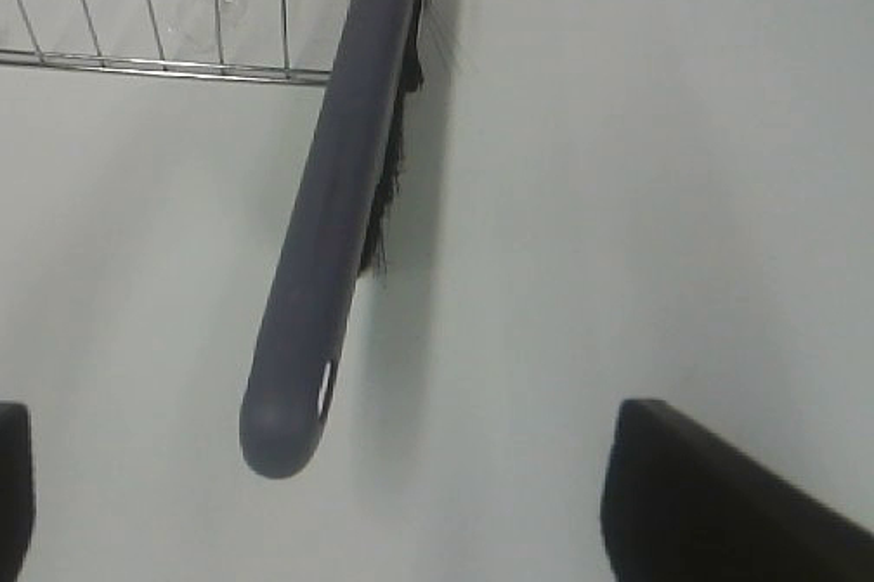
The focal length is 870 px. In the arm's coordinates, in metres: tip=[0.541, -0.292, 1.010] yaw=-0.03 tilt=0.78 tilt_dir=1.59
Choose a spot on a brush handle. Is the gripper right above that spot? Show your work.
Brush handle: at (345, 182)
Where the gripper would land: (333, 572)
Error right in the image: about 0.007 m
Error up in the image: about 0.131 m
Image right, in the arm's axes = (cos(yaw), sin(yaw)) = (cos(-0.03), sin(-0.03)) = (1.000, -0.030)
Image up, in the arm's axes = (-sin(yaw), cos(yaw)) = (0.030, 1.000)
Move = error right * image right + error up * image up = 0.007 * (1.000, -0.030) + 0.131 * (0.030, 1.000) = (0.011, 0.131) m
Target = tip + move = (0.541, -0.292) + (0.011, 0.131) = (0.552, -0.161) m
Distance to move = sqrt(0.011^2 + 0.131^2) = 0.131 m
Lined up (within 0.02 m)? 0.131 >= 0.02, so no
